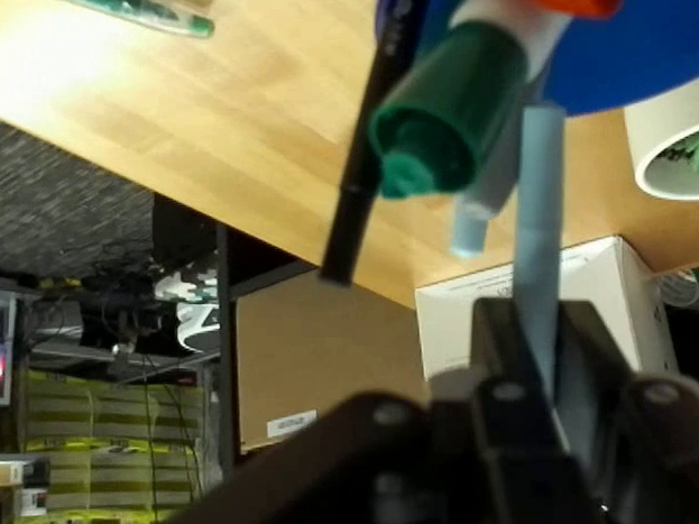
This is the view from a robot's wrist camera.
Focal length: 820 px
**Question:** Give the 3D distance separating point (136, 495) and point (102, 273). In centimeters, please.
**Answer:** 96

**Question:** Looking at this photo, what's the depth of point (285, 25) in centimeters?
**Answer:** 31

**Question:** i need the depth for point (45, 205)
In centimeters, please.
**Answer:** 282

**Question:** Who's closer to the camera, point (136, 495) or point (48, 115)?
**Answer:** point (48, 115)

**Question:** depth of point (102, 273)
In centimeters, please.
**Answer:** 347

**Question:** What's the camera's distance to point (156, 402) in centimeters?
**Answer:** 385

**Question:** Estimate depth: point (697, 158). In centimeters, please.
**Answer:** 33

